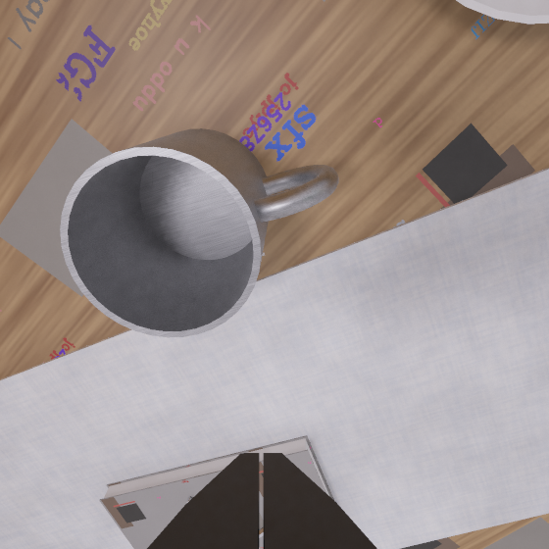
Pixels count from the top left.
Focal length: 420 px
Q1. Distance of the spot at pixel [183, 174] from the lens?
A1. About 240 mm

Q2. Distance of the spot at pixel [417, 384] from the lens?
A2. About 293 mm

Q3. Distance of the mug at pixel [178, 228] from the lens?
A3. About 253 mm

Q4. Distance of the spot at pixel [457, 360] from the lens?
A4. About 284 mm

